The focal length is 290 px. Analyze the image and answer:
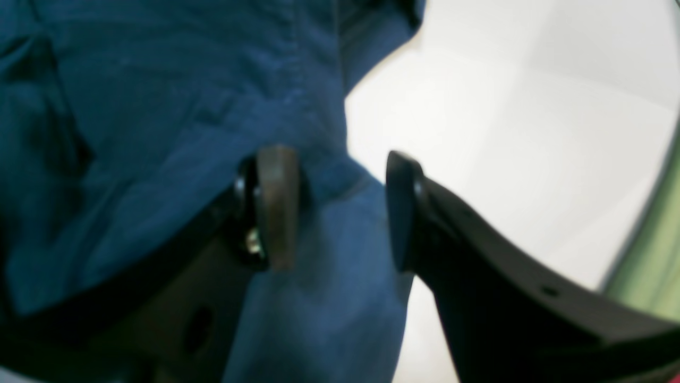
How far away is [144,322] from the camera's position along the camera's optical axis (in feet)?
0.166

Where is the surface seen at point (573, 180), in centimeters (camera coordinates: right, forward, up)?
(16.1, 20.0, 0.8)

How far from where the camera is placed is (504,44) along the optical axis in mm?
171

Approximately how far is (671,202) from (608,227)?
0.064 meters

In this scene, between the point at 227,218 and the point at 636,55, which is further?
the point at 636,55

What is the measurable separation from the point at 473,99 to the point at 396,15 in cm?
6.5

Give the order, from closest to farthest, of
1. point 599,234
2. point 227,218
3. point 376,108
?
point 227,218
point 376,108
point 599,234

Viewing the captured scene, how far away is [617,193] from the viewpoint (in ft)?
0.698

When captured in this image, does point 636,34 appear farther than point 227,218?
Yes

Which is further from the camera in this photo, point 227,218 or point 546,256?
point 546,256

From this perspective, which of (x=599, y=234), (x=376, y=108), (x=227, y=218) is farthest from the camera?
(x=599, y=234)

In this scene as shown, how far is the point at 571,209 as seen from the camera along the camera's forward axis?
20.4 centimetres

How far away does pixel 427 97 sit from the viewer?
0.163 m

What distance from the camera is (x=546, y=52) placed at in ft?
0.587

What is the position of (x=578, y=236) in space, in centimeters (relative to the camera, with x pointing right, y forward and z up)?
(17.3, 21.0, -3.2)

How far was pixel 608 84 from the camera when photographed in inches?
7.70

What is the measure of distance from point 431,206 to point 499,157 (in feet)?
0.407

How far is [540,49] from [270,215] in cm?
19.4

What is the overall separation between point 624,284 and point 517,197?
0.130 metres

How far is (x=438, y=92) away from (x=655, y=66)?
7.05 inches

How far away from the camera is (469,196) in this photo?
0.181 metres

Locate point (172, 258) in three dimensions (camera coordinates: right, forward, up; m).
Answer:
(-0.037, 0.064, -0.015)

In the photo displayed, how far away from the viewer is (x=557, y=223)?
203mm
